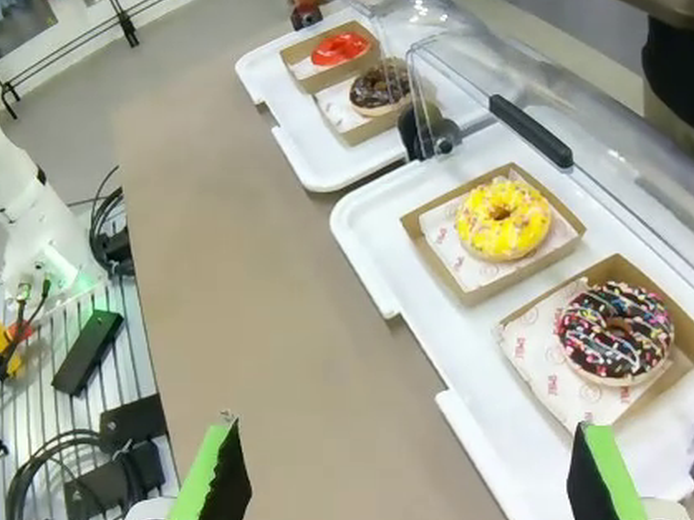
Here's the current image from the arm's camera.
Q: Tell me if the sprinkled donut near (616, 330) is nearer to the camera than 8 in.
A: no
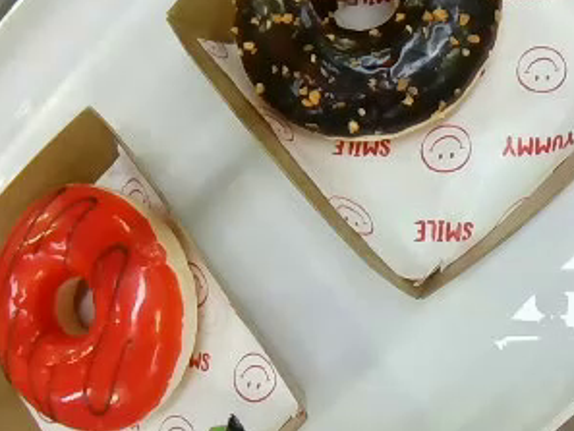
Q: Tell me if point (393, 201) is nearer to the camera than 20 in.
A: yes
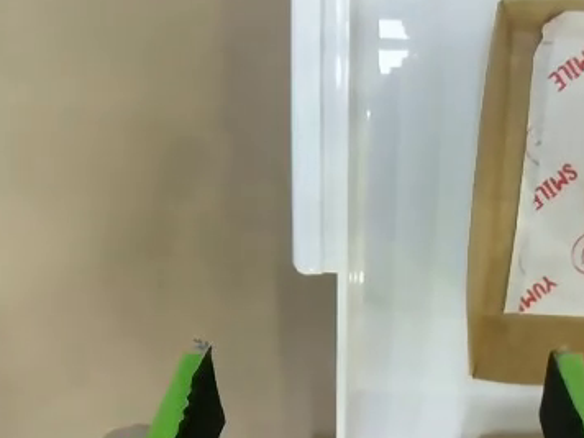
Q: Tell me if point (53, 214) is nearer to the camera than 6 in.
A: no
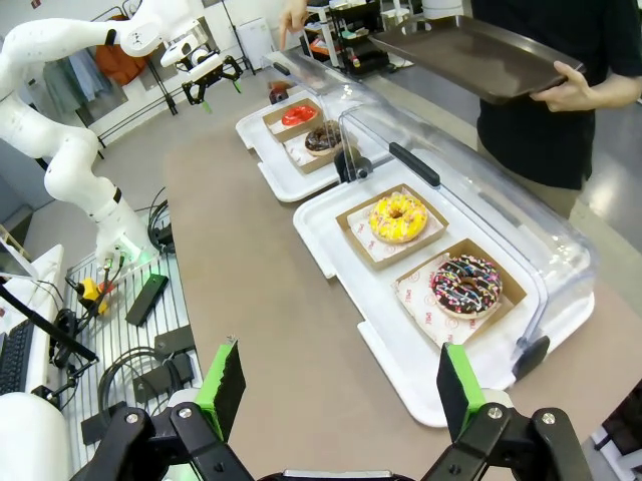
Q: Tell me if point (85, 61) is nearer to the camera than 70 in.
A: no
